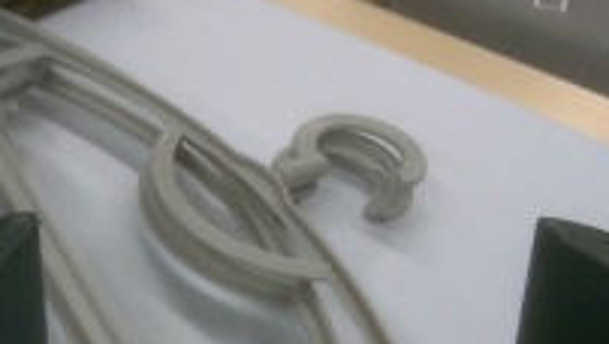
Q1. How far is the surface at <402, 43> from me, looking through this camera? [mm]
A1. Around 530 millimeters

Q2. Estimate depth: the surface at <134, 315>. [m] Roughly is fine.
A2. Around 0.27 meters

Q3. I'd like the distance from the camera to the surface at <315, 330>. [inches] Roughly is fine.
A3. Around 10 inches

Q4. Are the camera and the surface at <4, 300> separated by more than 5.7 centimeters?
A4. Yes

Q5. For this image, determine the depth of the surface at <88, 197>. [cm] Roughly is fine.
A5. Around 32 centimeters

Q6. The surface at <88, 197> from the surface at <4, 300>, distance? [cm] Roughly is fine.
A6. Around 25 centimeters

